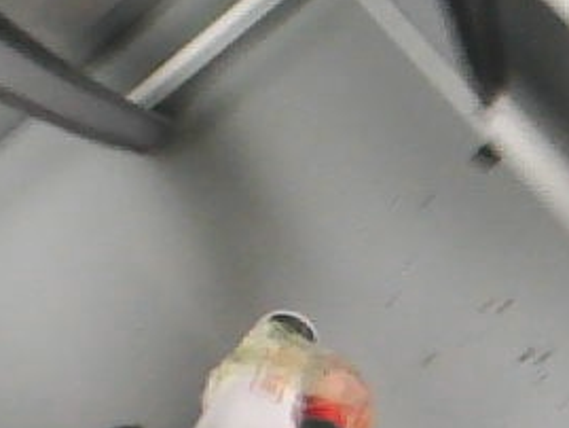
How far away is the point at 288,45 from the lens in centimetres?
133.6

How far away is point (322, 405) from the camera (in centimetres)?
15.3

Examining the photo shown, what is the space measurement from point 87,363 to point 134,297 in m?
0.100

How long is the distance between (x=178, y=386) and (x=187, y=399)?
0.019 m

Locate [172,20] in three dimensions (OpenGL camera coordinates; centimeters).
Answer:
(-14.9, 25.7, -137.1)

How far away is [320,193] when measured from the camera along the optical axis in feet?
4.122

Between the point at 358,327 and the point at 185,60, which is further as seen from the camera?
the point at 185,60

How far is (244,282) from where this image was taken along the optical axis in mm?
1247

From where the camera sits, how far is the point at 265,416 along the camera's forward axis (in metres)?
0.127

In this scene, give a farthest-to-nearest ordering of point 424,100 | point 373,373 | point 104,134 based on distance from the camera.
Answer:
point 424,100 > point 373,373 > point 104,134

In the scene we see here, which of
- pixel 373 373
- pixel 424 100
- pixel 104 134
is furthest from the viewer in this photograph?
pixel 424 100

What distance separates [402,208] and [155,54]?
0.398m

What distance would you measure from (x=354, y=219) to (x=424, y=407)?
23.7cm

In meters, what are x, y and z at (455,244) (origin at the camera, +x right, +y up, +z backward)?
(0.193, -0.035, -1.184)

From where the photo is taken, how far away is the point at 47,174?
1387mm

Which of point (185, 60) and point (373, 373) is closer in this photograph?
point (373, 373)

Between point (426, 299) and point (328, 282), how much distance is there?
11.6cm

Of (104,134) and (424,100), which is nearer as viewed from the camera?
(104,134)

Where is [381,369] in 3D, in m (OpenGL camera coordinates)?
(0.108, -0.173, -1.160)

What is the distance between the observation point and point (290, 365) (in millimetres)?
155

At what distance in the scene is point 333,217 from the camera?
4.073 feet

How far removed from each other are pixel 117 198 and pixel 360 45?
1.206ft

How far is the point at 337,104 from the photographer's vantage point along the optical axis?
128.9 centimetres
